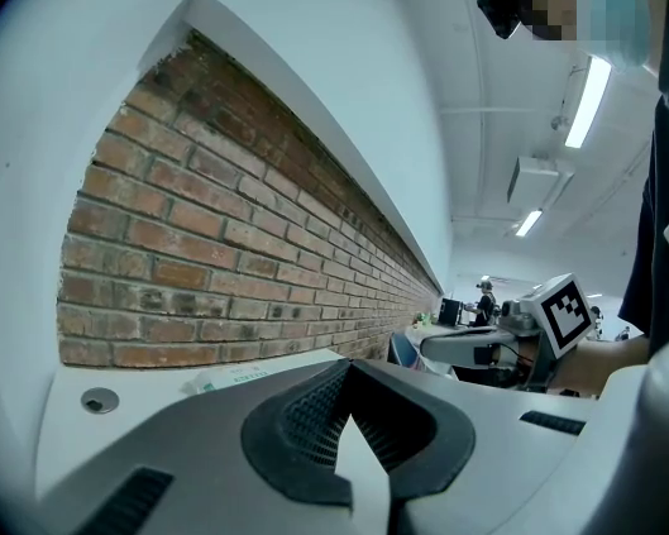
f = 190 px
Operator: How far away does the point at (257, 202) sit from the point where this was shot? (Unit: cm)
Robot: 46.3 cm
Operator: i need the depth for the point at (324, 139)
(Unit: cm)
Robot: 51.3 cm
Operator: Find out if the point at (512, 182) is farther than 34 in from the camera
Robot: Yes
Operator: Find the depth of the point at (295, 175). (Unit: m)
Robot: 0.543 m
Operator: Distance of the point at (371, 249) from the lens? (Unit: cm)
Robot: 100.4 cm
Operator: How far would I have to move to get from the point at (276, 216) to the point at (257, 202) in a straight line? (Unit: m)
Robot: 0.069 m
